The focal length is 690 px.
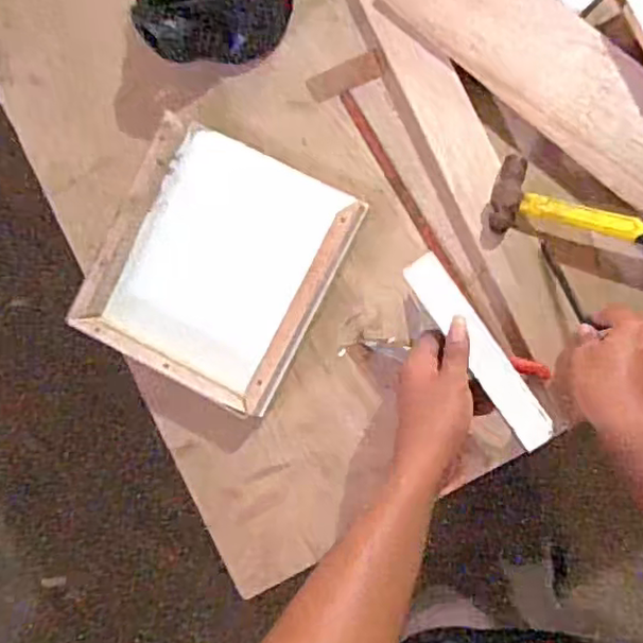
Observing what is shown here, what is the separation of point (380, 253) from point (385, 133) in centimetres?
12.5

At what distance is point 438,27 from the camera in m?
0.673

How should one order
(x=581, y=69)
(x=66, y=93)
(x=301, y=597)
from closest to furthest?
(x=301, y=597) → (x=581, y=69) → (x=66, y=93)

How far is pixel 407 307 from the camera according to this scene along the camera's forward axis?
2.226ft

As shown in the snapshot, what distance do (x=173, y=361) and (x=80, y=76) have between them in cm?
32.5

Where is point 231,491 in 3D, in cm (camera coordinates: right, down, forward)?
(-8.6, 16.9, 70.3)

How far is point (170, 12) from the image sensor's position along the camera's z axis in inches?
26.41

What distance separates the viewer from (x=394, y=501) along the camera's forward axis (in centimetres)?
50.5

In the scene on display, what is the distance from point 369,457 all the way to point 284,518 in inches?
4.11

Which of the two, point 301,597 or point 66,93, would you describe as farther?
point 66,93

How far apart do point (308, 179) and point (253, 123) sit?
0.262 ft

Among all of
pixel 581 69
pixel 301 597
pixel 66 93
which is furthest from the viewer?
pixel 66 93

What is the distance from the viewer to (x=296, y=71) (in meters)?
0.712

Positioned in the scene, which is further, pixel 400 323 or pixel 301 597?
pixel 400 323

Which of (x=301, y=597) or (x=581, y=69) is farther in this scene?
(x=581, y=69)

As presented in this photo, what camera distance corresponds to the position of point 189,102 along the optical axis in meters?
0.711

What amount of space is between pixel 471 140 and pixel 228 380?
0.333 m

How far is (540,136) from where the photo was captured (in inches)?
25.60

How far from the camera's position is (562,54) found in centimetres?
64.8

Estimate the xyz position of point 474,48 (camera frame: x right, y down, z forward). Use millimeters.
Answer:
(154, -273, 666)

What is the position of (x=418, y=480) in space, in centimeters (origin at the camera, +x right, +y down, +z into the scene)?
(7.5, 12.0, 51.6)

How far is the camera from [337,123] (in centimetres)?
71.0

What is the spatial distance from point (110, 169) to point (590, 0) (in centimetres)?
50.7
